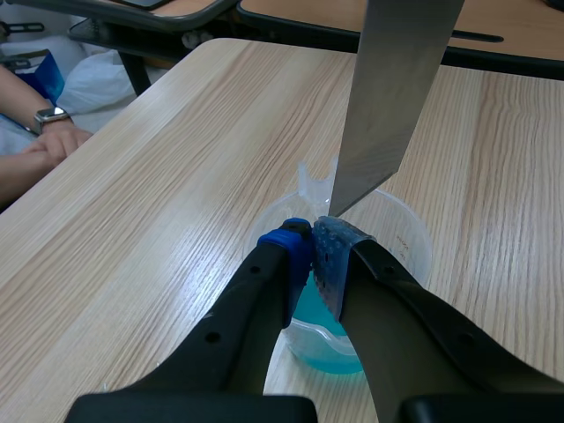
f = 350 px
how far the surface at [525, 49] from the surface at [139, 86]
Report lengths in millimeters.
1257
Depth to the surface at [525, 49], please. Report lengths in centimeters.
45.1
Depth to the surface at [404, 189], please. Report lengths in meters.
0.314
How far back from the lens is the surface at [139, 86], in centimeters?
131.3
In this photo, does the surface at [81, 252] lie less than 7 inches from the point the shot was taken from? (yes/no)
No
